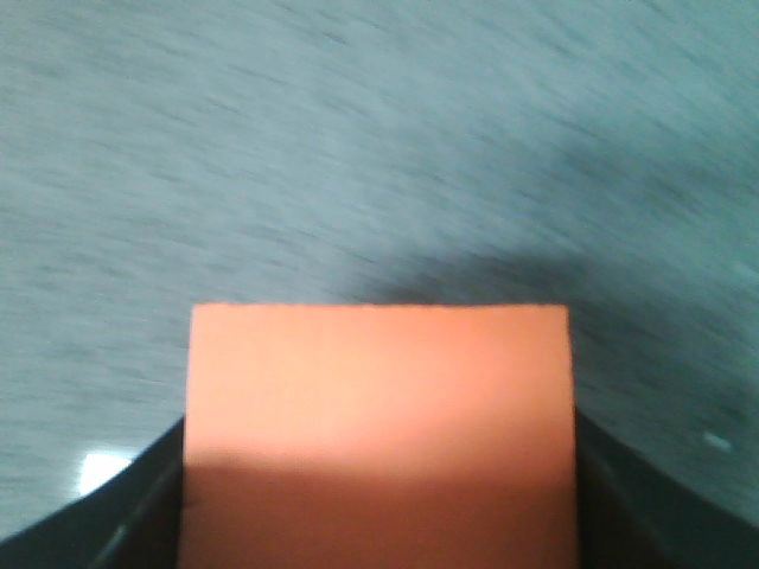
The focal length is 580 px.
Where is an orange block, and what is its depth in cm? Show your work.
Pixel: (362, 438)
Edges: (185, 436), (573, 436)
Size in the image = 573 − 185 = 388 px
Real size ≈ 5.6 cm
Depth = focal length × real size ÷ size in the image = 580 × 5.6 ÷ 388 = 8.4 cm
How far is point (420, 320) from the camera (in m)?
0.088
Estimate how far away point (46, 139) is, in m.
0.213
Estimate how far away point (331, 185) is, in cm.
20.1
